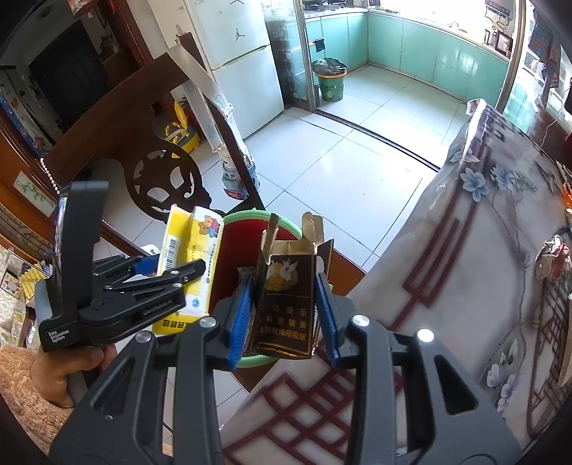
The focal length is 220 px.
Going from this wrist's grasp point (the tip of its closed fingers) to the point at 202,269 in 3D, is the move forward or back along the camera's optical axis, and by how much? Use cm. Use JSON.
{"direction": "forward", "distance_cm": 8.6}

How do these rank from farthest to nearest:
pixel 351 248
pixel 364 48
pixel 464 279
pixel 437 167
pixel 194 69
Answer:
pixel 364 48 → pixel 437 167 → pixel 351 248 → pixel 194 69 → pixel 464 279

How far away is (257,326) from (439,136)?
181.1 cm

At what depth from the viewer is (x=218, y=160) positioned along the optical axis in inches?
58.45

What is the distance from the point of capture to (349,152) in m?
1.306

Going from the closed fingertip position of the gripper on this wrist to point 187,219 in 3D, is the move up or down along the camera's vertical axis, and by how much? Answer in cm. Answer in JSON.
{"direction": "up", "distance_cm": 4.2}

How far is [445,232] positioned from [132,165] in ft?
1.775

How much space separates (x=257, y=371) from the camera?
0.439 meters

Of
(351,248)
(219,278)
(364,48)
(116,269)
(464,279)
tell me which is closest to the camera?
(116,269)

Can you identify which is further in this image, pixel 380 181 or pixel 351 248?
pixel 380 181

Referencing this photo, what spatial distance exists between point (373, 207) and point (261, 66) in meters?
1.187

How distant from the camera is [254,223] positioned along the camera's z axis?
1.225 ft

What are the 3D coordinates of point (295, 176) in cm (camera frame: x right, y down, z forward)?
(6.6, -28.4, 128.3)

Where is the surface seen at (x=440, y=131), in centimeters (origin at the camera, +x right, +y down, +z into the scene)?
(122.2, -72.5, 129.6)

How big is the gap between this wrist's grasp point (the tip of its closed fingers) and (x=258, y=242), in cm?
27.3

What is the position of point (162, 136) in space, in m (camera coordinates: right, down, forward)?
(-1.051, -0.755, 1.577)

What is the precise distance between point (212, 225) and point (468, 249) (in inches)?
12.30

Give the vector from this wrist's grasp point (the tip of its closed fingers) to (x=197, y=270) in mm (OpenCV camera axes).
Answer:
(-89, 11, 78)

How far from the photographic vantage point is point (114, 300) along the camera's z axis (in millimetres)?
106

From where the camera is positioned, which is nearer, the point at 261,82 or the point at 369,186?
the point at 369,186

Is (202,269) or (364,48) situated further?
(364,48)

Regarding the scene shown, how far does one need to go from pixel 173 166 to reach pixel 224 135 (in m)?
0.133

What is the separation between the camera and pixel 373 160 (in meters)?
1.242

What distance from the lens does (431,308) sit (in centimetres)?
18.0

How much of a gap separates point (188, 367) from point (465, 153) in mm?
436

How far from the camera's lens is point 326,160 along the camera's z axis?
1302mm

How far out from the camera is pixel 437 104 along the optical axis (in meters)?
1.485
